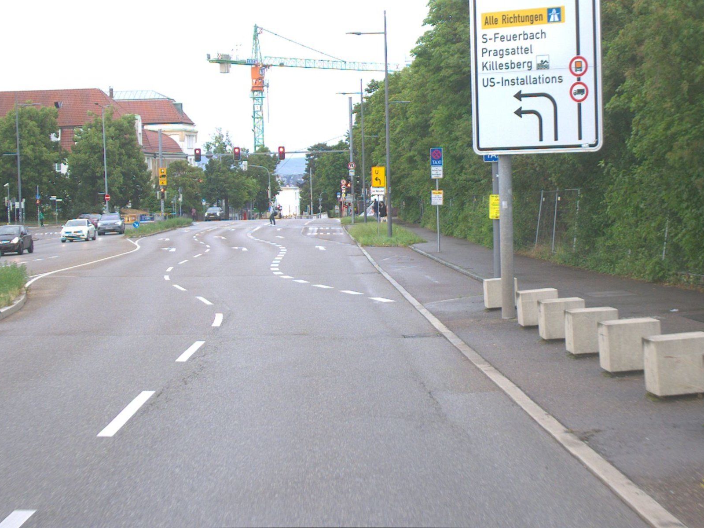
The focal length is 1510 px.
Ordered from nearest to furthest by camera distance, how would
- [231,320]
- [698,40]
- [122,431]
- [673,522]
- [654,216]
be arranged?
1. [673,522]
2. [122,431]
3. [231,320]
4. [698,40]
5. [654,216]

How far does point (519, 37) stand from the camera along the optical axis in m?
21.6

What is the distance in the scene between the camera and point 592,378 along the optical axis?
13877mm

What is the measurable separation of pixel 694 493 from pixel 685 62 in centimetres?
1687

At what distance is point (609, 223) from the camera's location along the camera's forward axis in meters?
36.7

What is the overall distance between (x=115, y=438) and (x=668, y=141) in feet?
61.0

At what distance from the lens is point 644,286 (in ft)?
88.5

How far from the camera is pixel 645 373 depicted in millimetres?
13946

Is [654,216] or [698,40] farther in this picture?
[654,216]

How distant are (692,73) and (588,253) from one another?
14.9 meters

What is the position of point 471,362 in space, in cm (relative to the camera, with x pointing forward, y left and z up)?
(1618, -128, -105)

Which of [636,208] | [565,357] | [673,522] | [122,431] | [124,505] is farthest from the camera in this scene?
[636,208]

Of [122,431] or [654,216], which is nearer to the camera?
[122,431]

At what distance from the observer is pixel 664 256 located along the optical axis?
29107mm

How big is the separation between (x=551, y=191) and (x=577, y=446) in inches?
1504

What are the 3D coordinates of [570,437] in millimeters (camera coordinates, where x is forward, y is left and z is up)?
(10568, -1525, -1202)

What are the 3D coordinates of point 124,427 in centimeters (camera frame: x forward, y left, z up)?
(1121, 169, -121)

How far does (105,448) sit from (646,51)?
20.3 metres

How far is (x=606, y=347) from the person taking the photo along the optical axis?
16.0 m

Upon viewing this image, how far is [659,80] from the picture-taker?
25737 mm

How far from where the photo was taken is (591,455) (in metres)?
9.77

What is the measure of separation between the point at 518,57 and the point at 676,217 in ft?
35.3

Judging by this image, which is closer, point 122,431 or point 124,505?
point 124,505
